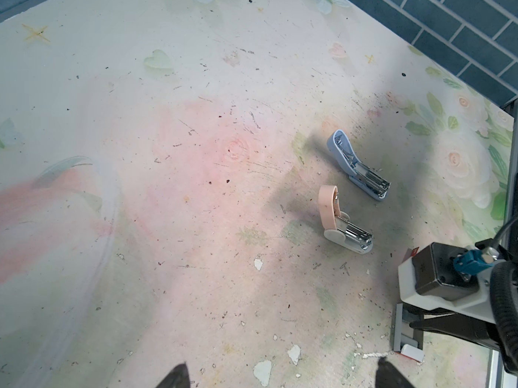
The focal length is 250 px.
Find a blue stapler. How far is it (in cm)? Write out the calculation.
Position in the image: (361, 175)
Edges: (330, 137), (385, 197)
Span in pixels = sqrt((385 - 330)**2 + (197 - 137)**2) = 81 px
Real span ~ 11.0 cm
Depth = focal length * real span / span in pixels = 250 * 11.0 / 81 = 34.0 cm
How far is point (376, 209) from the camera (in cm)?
34.5
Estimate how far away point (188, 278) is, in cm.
25.4
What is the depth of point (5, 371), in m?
0.197
